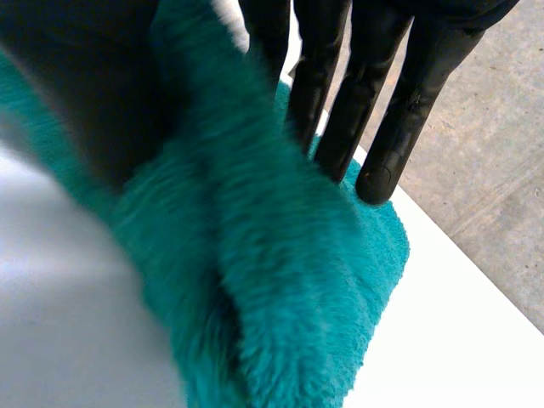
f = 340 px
From where this photo was taken, how far away is the surface at (312, 121)?
a: 14.1 centimeters b: 28.0 centimeters

a

How much distance separates the camera from the surface at (415, 58)?
a: 10.7 centimeters b: 16.6 centimeters c: 25.7 centimeters

a

Camera-to-surface at (496, 281) range?
a: 11.7 centimeters b: 19.7 centimeters c: 55.3 centimeters d: 33.0 centimeters

c

Estimate the true distance between the surface at (473, 60) and the surface at (415, 58).
a: 29.6 centimeters b: 13.6 centimeters c: 140.7 centimeters d: 64.6 centimeters

d

At what distance from the camera does the surface at (541, 138) appear?
a: 53.7 centimeters b: 85.5 centimeters

a

Find the depth of the surface at (473, 60).
a: 61.7 centimeters b: 14.1 centimeters c: 29.5 centimeters

a

